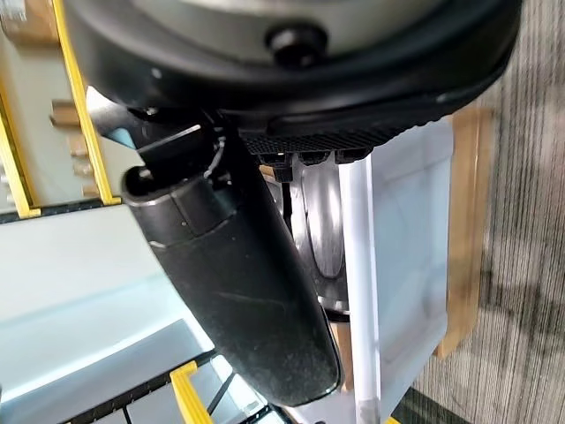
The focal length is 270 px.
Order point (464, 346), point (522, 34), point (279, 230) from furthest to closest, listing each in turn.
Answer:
1. point (464, 346)
2. point (522, 34)
3. point (279, 230)

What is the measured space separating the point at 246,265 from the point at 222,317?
0.016 meters

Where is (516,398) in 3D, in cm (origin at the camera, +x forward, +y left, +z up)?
(60.9, -54.6, -41.8)

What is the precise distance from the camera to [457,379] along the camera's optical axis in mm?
722

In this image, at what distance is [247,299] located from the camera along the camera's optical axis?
67mm

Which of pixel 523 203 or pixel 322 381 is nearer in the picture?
pixel 322 381

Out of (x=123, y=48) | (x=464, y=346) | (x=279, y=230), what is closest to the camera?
(x=123, y=48)

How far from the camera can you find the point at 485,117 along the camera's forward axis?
1.640 ft

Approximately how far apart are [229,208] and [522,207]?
2.202 ft

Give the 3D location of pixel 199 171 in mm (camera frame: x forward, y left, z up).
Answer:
(60, 19, 11)

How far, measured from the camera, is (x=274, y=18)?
43mm

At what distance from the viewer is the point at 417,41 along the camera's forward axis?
46 mm

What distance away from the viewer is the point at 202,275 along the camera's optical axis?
0.063 meters

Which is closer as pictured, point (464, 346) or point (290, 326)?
point (290, 326)

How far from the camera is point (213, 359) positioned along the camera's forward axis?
3.481ft

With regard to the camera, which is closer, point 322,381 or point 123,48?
point 123,48

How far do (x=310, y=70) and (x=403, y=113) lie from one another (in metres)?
0.025

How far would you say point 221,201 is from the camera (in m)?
0.060

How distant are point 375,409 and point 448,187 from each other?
356 millimetres

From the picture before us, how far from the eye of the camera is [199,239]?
60 mm

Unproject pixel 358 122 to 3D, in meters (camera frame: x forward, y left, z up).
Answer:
(0.063, -0.018, 0.023)

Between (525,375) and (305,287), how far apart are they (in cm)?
80.8
